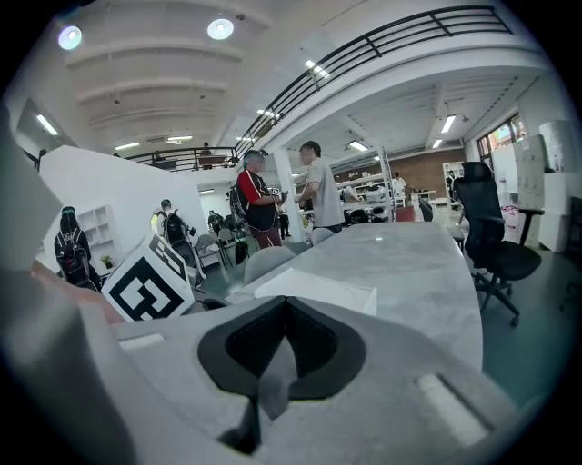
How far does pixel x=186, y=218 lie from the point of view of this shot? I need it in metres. 2.45 meters
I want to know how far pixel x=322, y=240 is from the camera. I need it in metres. 0.89 meters
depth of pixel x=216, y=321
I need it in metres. 0.06 meters
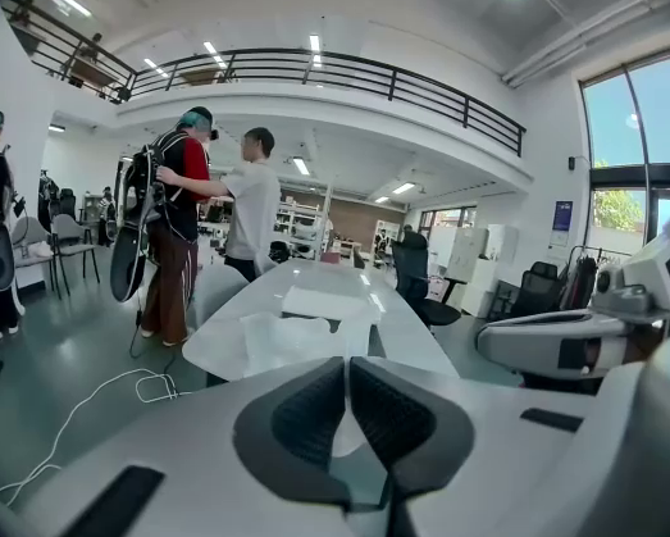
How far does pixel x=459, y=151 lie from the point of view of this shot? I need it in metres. 2.21 meters
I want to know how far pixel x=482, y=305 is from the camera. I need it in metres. 2.70 meters
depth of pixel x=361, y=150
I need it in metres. 3.36 meters
